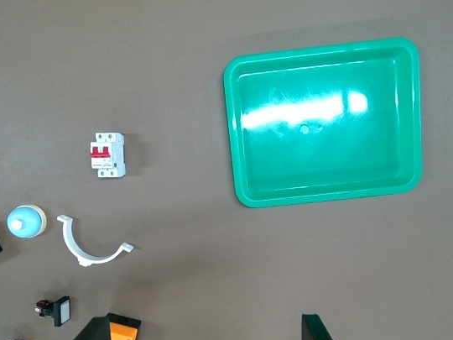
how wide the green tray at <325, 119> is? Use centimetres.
~33.5 cm
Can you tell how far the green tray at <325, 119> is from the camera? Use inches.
~23.3 in
